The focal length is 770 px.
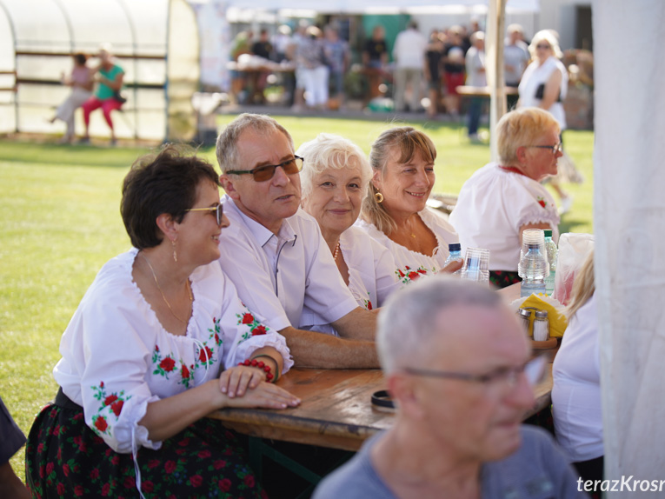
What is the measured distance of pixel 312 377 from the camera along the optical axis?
8.61 ft

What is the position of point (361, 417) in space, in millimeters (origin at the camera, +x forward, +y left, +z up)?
(2189, -82, -480)

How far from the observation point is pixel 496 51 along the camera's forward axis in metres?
6.40

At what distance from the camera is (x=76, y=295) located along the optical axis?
6370mm

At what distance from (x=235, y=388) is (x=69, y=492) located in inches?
26.2

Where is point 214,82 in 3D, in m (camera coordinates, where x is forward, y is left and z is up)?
(20.89, 3.22, 4.56)

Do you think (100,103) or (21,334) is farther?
(100,103)

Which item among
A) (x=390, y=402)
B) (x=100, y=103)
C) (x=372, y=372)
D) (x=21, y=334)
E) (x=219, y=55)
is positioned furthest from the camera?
(x=219, y=55)

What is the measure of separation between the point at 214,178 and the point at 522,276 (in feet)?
6.56

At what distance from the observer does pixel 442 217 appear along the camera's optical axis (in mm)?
4331

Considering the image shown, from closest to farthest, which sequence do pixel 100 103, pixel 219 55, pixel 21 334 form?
pixel 21 334 < pixel 100 103 < pixel 219 55

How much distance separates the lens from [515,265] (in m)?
4.77

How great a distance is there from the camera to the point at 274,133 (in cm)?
300

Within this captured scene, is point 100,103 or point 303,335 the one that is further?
point 100,103

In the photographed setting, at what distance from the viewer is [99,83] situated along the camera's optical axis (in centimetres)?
1486

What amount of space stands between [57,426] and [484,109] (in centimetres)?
1816

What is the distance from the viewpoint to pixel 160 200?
247cm

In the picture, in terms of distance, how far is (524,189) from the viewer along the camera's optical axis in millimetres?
4760

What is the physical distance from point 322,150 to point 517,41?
44.8 feet

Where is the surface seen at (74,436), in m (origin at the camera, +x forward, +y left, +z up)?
(2.47, 0.83, -0.60)

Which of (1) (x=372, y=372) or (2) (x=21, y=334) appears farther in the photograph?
(2) (x=21, y=334)

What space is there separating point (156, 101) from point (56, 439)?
13394 mm

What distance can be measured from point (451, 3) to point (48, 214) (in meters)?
9.89
